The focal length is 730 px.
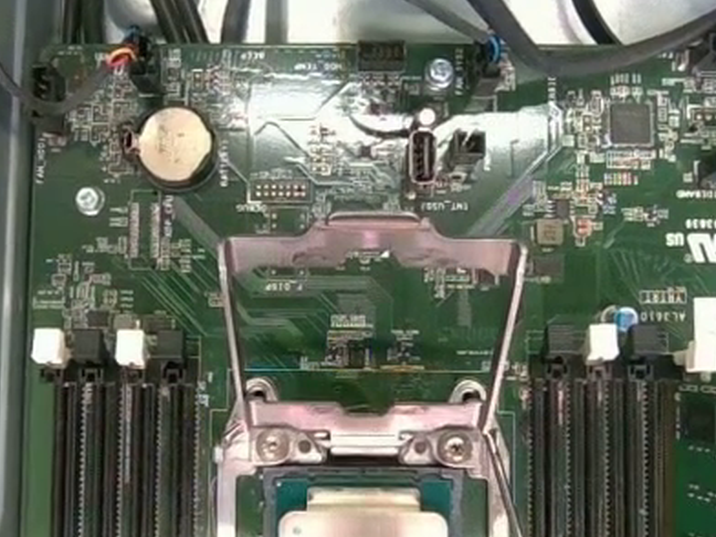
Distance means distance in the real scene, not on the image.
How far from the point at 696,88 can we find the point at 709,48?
1.1 centimetres

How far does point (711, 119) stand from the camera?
0.201m

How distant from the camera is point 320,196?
0.196 m

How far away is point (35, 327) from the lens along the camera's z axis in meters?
0.190

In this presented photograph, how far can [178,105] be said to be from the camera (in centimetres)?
19.4

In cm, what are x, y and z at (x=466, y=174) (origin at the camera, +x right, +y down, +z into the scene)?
(2.9, -2.5, 19.8)

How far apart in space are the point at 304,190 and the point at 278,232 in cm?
1.4

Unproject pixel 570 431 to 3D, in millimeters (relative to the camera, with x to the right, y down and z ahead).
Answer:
(55, 42, 187)

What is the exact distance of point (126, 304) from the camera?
192mm

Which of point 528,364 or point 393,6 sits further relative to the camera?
point 393,6

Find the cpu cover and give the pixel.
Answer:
(373,256)

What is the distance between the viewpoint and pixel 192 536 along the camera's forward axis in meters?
0.182

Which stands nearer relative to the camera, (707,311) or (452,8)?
(707,311)

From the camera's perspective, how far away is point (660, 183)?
0.199 metres

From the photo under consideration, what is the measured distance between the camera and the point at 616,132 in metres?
0.200

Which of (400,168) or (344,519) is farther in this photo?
(400,168)

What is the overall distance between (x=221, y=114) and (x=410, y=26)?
0.062 meters

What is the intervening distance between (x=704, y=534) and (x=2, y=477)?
17.3 cm
